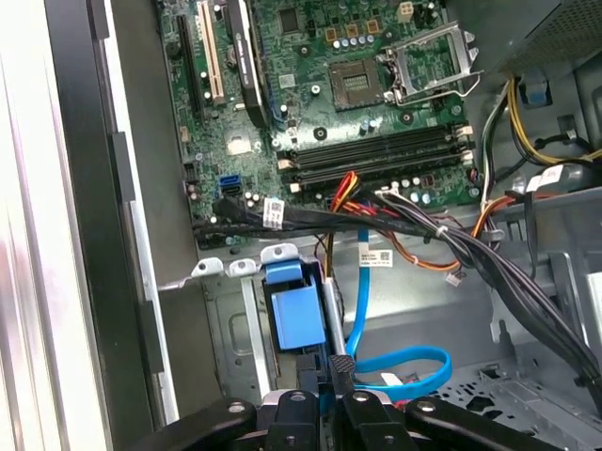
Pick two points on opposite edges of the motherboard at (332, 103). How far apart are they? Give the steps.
Actual size ≈ 24.6 cm
Edge pixels: (174, 111), (460, 97)
Size in the image = √((460 - 174)² + (111 - 97)²) = 286 px
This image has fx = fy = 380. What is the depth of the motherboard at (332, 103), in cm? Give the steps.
Depth = focal length × actual size / size in the image = 380 × 24.6 / 286 = 32.7 cm
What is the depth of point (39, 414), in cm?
33.0
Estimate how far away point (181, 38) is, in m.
0.319
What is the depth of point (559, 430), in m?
0.224
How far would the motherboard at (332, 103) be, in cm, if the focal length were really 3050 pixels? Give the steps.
Depth = focal length × actual size / size in the image = 3050 × 24.6 / 286 = 262.3 cm
